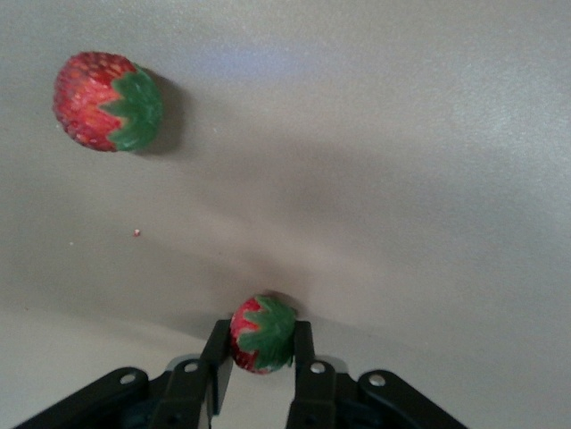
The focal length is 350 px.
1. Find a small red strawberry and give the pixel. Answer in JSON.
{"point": [260, 335]}
